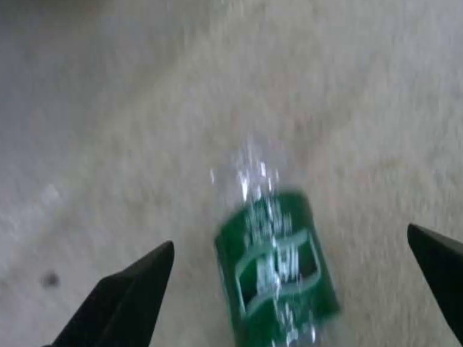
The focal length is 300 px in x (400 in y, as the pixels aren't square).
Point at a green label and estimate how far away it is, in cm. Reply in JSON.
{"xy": [275, 278], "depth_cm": 13.5}
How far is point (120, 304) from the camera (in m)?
0.08
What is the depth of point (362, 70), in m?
0.25
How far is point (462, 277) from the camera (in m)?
0.09
